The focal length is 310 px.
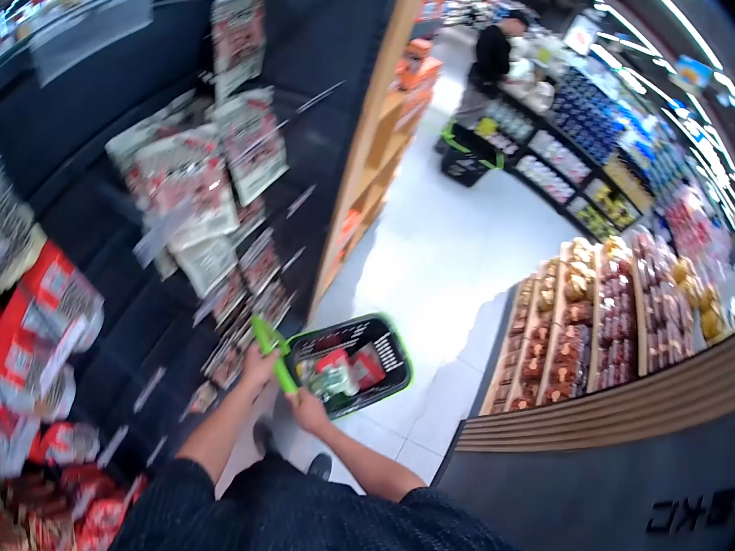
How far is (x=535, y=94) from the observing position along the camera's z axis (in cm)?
229.1

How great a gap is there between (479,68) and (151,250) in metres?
2.881

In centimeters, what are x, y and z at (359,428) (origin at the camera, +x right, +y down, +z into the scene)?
(-2.7, 81.7, 149.5)

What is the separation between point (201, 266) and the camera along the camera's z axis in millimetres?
765

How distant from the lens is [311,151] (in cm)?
67.9

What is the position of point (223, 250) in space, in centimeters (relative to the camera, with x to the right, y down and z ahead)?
(-41.4, -7.6, 81.3)

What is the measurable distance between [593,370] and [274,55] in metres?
1.466

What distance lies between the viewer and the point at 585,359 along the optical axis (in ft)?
3.610

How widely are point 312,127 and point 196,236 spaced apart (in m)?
0.352

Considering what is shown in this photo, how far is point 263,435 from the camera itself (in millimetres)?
1300

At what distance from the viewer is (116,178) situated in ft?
1.473

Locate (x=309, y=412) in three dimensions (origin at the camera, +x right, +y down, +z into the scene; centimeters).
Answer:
(-11.4, 28.0, 56.9)

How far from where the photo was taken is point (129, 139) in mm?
427

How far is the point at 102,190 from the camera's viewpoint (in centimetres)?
43.8

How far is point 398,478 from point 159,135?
2.601ft

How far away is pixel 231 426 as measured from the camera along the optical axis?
0.444m

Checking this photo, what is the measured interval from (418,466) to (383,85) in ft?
5.632
